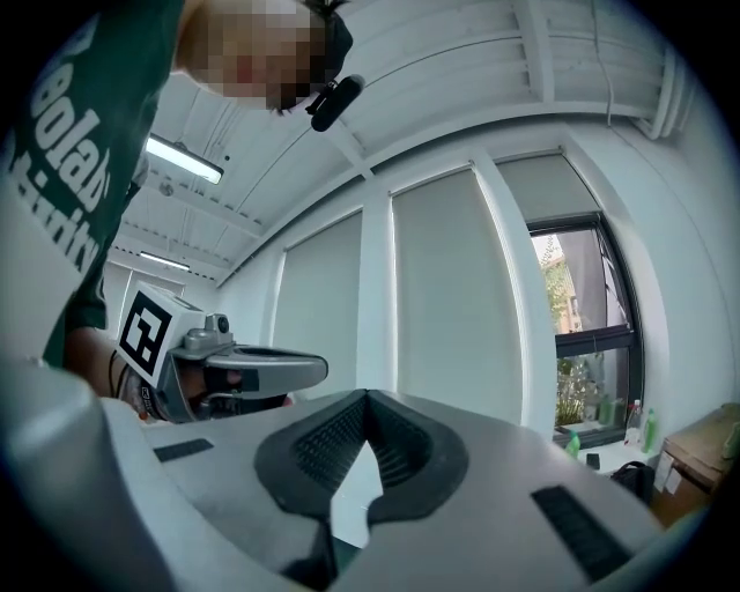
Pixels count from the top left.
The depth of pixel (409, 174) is 4.2 feet.
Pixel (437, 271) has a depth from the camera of 3.6 feet.
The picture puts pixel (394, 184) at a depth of 4.6 feet.
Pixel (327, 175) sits 5.1 feet from the camera.
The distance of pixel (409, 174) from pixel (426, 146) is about 1.0 feet.
